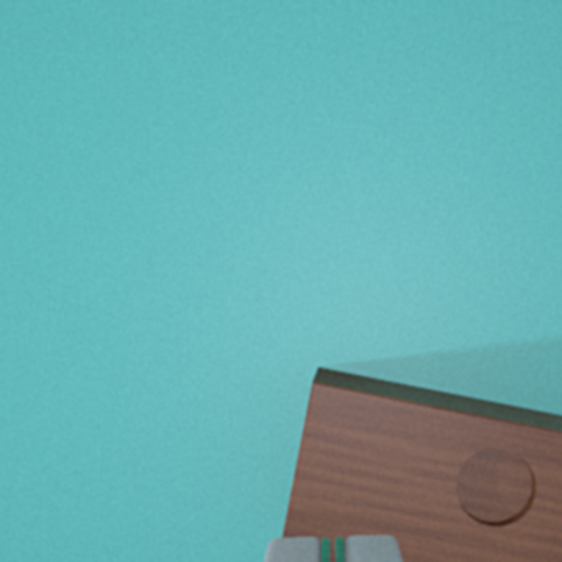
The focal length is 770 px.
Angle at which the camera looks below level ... 85 deg
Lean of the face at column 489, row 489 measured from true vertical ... 90 deg
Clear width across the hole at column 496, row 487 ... 0.7 inches
